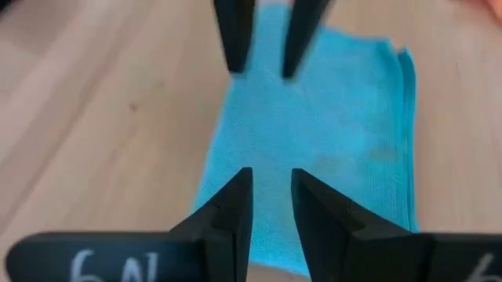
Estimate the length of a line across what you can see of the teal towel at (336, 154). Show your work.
Actual size: about 14.9 cm
Opposite edges: (219, 118), (413, 178)
Size in the image = sqrt((413 - 219)^2 + (178 - 118)^2) = 203 px
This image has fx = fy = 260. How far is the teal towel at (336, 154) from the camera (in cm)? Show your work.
Distance from the camera = focal length * actual size / size in the image = 260 * 14.9 / 203 = 19.1 cm
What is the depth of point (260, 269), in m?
0.15
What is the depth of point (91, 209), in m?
0.15
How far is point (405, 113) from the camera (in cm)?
21.0
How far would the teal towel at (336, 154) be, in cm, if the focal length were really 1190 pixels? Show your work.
Distance from the camera = focal length * actual size / size in the image = 1190 * 14.9 / 203 = 87.3 cm
